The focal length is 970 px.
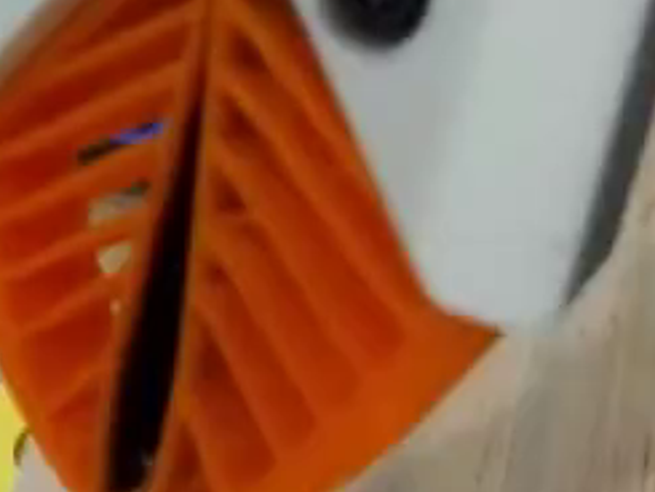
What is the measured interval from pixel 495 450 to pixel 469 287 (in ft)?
0.99

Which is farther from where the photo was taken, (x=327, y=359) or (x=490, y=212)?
(x=327, y=359)

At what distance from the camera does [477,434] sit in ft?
1.31

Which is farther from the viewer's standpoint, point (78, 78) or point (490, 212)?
point (78, 78)

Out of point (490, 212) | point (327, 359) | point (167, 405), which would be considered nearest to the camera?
point (490, 212)

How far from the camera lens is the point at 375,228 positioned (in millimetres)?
117

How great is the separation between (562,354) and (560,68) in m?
0.37

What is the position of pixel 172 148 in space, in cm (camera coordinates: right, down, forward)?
(-2.0, -1.3, 12.7)

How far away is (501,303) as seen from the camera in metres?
0.11

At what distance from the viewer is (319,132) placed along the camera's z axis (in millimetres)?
116

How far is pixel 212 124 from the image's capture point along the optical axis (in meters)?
0.12

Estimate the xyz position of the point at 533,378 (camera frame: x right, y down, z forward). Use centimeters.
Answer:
(9.1, 5.9, 43.2)

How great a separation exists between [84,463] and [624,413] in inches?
12.53

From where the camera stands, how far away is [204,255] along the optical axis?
0.421 feet

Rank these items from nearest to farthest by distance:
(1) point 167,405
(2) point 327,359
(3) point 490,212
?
(3) point 490,212 → (2) point 327,359 → (1) point 167,405

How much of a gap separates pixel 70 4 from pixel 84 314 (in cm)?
4.5

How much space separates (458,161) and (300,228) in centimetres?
2.7

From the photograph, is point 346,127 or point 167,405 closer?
point 346,127

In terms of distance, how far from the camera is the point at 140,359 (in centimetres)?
14.2

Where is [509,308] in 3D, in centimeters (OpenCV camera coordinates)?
(2.0, 0.7, 10.6)

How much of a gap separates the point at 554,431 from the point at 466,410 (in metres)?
0.04

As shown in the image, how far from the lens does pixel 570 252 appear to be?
10.2 centimetres

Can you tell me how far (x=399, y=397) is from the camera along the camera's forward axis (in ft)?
0.40
